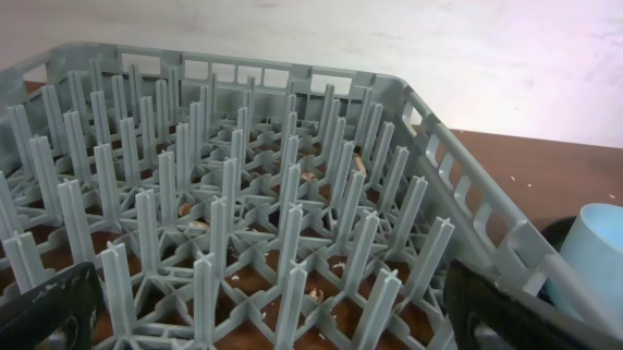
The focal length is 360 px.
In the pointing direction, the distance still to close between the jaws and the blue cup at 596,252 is 13 cm.
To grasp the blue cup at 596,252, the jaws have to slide right.
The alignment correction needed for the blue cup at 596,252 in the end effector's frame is 24 cm right and 11 cm down.
